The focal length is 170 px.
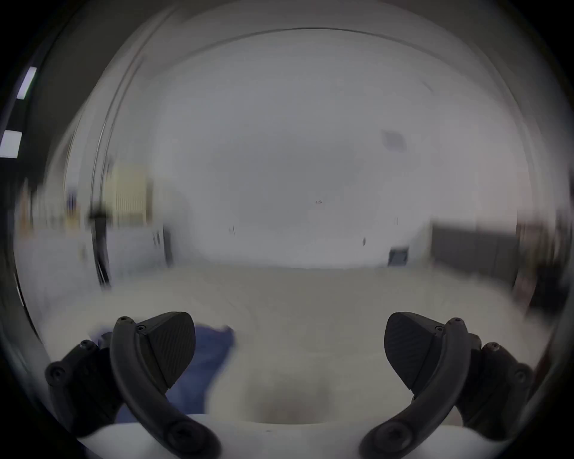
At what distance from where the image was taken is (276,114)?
114.2 cm

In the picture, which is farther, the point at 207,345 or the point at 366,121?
the point at 366,121

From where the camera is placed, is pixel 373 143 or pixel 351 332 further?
pixel 373 143

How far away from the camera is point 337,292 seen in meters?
0.726

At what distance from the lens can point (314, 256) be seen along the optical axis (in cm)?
120.6

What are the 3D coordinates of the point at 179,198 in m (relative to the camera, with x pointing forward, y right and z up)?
(1.313, -0.966, 0.279)

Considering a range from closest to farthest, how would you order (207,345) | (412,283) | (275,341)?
(207,345), (275,341), (412,283)

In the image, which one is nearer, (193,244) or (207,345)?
(207,345)

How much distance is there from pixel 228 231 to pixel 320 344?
108.0 centimetres

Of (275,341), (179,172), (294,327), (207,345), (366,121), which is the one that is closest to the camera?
(207,345)

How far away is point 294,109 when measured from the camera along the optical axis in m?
1.121

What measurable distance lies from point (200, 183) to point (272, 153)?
2.122 ft

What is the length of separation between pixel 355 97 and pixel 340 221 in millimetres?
1051

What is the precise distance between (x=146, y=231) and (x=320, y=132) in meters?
1.467

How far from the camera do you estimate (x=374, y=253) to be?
1.154 meters

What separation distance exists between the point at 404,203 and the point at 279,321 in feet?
3.949

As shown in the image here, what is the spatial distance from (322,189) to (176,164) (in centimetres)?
131.6

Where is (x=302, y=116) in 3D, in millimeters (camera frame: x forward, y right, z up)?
(1122, 115, 869)

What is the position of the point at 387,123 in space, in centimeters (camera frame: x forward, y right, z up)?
(104.0, 80.4, 85.6)

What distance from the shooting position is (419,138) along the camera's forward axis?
1011 mm

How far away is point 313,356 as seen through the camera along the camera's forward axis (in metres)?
0.344

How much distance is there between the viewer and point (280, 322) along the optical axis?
0.480 meters

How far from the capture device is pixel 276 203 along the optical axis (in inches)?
47.52
